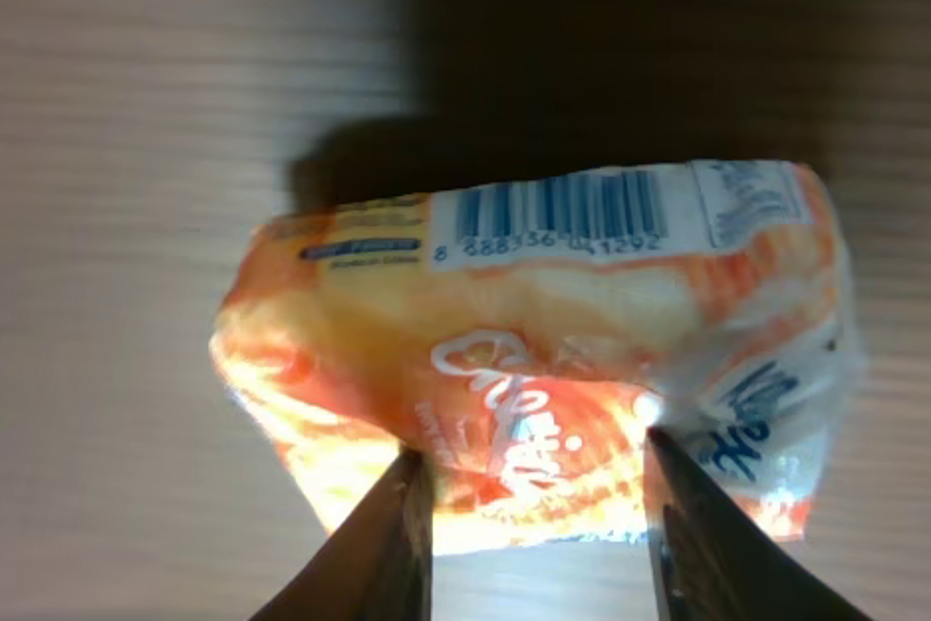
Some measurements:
Q1. How long is the packet at (x=493, y=324) at its longest point? In inches, please.
A1. 3.2 inches

Q2. Camera-to-packet at (x=493, y=324) range? In inches, please.
A2. 3.0 inches

